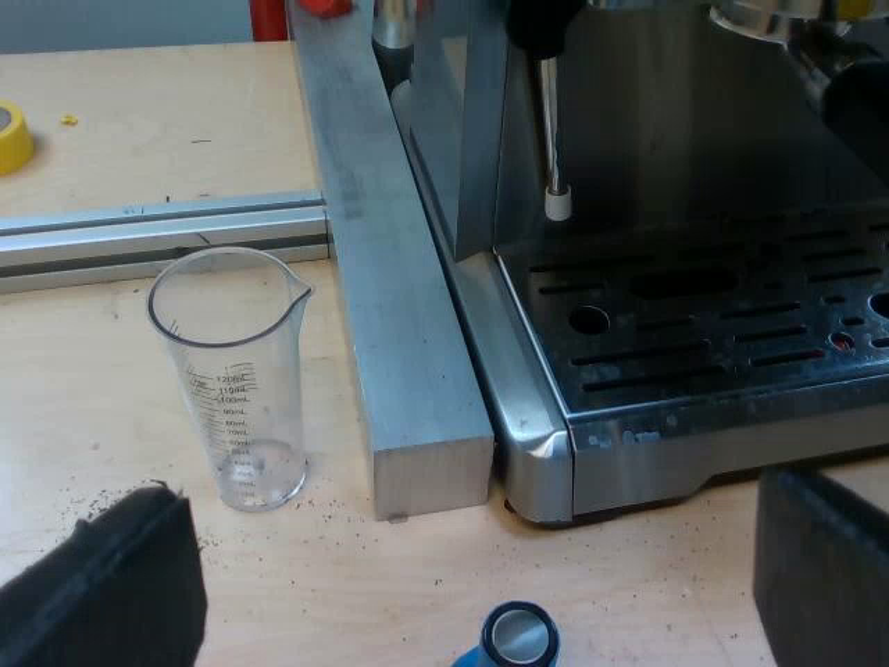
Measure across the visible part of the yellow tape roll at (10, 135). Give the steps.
Actual size ≈ 4.3 cm
Opposite edges: (18, 106), (18, 171)
Size in pixels = 171 - 106 = 65 px
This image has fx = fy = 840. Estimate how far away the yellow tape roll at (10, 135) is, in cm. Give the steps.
Distance from the camera = focal length × actual size / size in pixels = 840 × 4.3 / 65 = 55.6 cm
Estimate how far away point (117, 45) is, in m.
0.719
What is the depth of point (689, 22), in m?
0.358
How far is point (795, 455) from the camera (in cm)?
38.3
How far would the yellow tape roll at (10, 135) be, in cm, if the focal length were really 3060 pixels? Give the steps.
Distance from the camera = focal length × actual size / size in pixels = 3060 × 4.3 / 65 = 202.4 cm
